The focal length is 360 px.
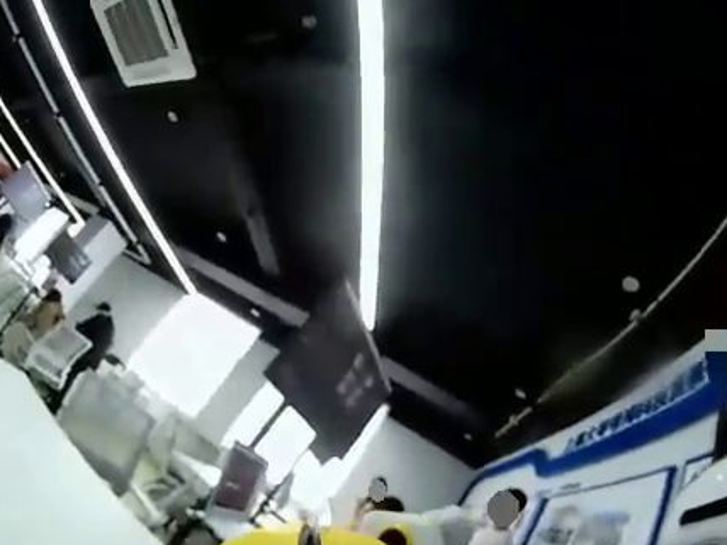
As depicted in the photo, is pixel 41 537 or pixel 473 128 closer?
pixel 41 537

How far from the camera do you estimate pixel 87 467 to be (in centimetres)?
63.8

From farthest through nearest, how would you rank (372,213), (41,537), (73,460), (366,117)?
(372,213) > (366,117) > (73,460) > (41,537)

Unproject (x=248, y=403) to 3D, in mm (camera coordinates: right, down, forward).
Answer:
(-1573, 1776, 4534)

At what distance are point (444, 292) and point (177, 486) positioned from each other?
2381 mm

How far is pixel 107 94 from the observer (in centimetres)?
264.6

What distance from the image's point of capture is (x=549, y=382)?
110.36 inches

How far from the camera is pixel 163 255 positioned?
522.6cm

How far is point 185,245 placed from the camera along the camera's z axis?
4554 mm

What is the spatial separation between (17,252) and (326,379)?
265.79 inches

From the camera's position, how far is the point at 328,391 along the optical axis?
3.339ft

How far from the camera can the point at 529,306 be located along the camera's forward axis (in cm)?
241.1

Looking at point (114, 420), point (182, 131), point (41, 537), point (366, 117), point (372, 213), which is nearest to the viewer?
point (41, 537)

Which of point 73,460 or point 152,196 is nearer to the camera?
point 73,460

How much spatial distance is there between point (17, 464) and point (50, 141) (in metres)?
6.269

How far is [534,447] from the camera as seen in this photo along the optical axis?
2.899 meters

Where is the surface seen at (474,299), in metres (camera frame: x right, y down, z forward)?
(0.854, 0.178, 2.675)

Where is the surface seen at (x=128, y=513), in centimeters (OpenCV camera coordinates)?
(-57.1, 56.3, 58.8)

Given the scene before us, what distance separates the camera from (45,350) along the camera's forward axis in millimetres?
1996

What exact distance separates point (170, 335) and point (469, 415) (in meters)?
4.442

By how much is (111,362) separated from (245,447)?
3.761 metres

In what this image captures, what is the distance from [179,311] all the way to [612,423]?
5744 mm

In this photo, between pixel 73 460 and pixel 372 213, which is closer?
pixel 73 460
